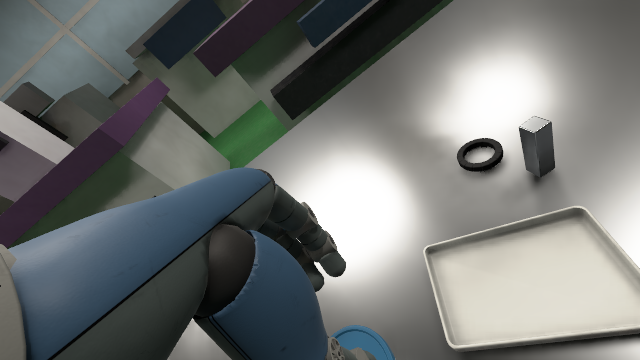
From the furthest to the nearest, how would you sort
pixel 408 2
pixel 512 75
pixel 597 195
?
pixel 408 2 > pixel 512 75 > pixel 597 195

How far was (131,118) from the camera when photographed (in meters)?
2.029

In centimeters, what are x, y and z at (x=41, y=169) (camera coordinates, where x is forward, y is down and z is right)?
(267.4, -10.5, -279.3)

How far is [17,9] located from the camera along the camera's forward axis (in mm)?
4052

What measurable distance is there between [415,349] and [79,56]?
20.914ft

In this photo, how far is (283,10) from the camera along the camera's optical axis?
1649 mm

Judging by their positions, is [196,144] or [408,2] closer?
[408,2]

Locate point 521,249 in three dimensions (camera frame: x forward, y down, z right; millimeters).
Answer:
(328, 86, 248)

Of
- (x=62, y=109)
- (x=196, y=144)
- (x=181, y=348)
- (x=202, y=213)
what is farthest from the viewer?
(x=62, y=109)

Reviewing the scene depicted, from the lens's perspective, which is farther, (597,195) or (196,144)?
(196,144)

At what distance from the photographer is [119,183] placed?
78.92 inches

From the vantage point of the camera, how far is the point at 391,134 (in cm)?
62.2

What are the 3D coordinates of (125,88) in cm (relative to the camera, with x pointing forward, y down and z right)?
(504.0, -173.0, -367.7)

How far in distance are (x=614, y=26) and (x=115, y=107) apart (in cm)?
591.0

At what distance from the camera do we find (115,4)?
14.142 feet

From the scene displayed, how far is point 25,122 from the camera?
2.686m

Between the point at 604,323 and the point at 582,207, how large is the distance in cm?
12.3

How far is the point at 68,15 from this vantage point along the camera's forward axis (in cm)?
423.3

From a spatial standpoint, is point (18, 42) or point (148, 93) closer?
point (148, 93)

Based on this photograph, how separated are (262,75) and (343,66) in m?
0.584

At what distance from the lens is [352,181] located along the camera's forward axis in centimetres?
59.4

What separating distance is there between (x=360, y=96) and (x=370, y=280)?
58.6 cm

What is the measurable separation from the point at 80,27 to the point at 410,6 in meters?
5.366
